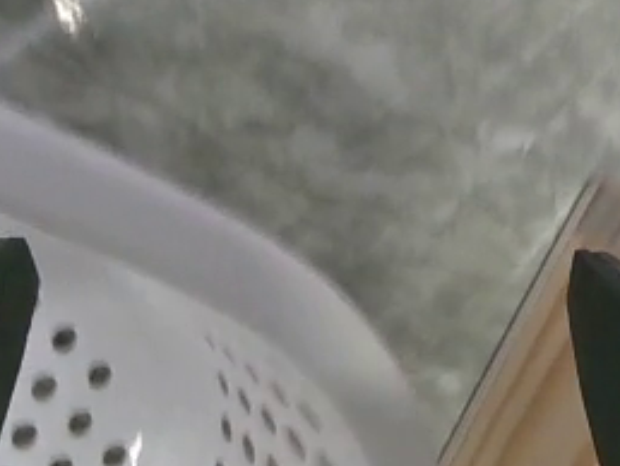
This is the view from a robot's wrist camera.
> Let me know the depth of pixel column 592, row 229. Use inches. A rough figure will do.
10 in, roughly.
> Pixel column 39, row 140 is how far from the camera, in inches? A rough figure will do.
I'd say 5 in.
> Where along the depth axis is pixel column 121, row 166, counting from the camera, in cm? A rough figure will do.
Pixel column 121, row 166 sits about 13 cm away.
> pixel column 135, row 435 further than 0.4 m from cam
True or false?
False.
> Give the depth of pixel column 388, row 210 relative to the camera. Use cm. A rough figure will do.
I'd say 23 cm.
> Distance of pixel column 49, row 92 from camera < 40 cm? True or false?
True.
